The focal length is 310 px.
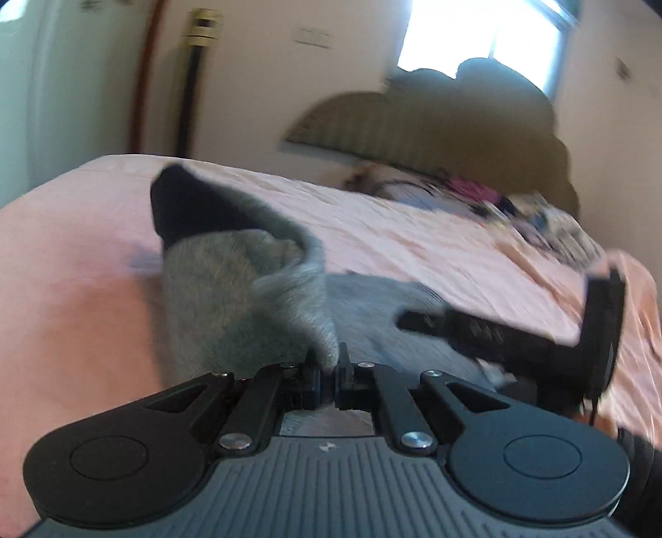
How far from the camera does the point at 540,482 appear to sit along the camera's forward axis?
38mm

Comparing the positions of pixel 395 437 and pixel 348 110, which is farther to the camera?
pixel 348 110

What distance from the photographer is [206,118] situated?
124.0cm

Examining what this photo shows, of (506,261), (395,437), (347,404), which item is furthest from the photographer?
(506,261)

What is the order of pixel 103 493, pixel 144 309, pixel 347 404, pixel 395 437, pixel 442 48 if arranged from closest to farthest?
pixel 103 493 < pixel 395 437 < pixel 347 404 < pixel 144 309 < pixel 442 48

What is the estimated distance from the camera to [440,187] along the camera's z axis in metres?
1.344

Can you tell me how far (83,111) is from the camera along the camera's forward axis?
74.2 centimetres

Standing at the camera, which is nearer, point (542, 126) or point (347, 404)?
point (347, 404)

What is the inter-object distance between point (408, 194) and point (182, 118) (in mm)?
936

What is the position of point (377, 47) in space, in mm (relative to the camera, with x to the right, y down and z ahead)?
(245, -1076, 1159)

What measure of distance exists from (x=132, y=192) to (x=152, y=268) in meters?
0.246

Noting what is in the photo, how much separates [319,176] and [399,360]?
1322mm

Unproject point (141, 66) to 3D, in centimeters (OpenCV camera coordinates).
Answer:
(-87.7, -99.5, 102.1)

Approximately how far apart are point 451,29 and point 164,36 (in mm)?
1433

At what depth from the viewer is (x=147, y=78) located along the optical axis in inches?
42.40

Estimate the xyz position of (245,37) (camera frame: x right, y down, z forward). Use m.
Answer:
(-0.368, -1.082, 1.063)

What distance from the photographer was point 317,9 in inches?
40.52

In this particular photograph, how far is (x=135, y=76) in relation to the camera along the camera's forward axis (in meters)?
1.034

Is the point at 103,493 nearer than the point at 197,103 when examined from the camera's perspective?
Yes

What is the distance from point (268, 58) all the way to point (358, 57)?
0.417 m

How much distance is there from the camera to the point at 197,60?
926mm

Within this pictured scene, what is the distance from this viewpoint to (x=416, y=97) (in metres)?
1.263

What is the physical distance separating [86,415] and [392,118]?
152.0 cm
